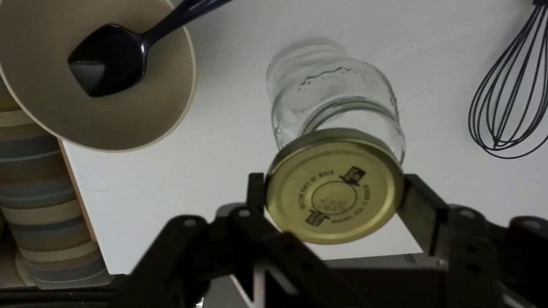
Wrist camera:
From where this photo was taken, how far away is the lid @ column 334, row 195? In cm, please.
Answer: The camera sees the lid @ column 334, row 195 at a depth of 15.2 centimetres.
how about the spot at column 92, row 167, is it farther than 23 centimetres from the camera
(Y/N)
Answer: Y
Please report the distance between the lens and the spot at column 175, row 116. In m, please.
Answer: Relative to the camera, the spot at column 175, row 116 sits at a depth of 0.272 metres.
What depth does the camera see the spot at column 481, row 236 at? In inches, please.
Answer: The distance between the lens and the spot at column 481, row 236 is 4.1 inches.
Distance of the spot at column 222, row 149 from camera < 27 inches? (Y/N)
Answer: Y
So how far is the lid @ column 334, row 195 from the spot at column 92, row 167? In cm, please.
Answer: The direct distance between the lid @ column 334, row 195 and the spot at column 92, row 167 works out to 30.7 centimetres.
